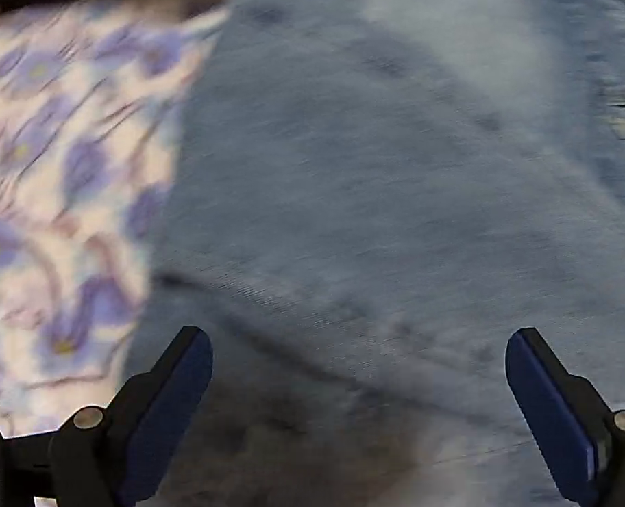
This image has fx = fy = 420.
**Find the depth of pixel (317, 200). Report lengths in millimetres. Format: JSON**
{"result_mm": 246}

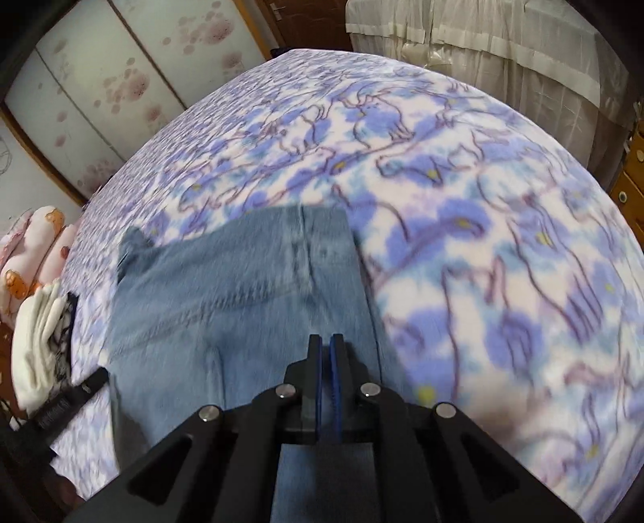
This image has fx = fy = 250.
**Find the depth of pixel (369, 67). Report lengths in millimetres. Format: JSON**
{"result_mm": 342}

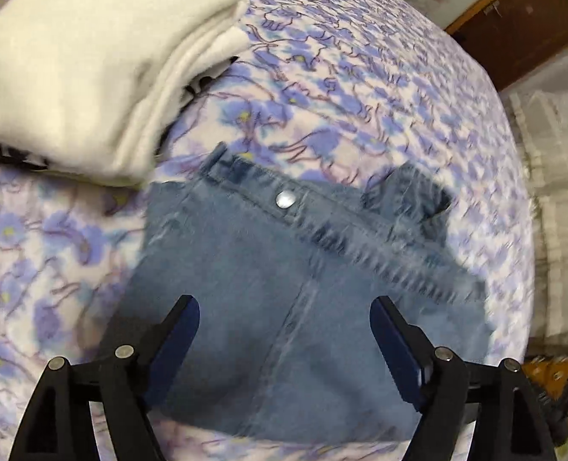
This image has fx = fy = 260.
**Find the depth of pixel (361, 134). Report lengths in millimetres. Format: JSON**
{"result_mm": 363}

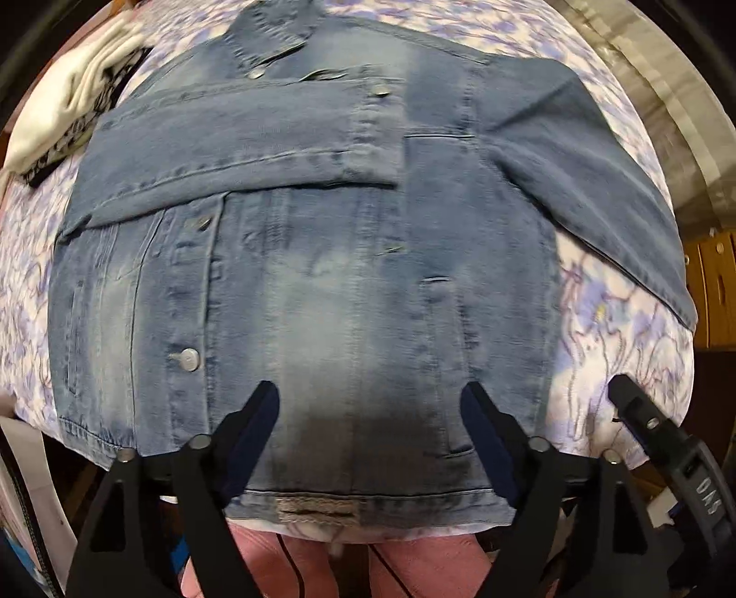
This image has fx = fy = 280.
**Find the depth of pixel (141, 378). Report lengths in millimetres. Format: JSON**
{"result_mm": 188}

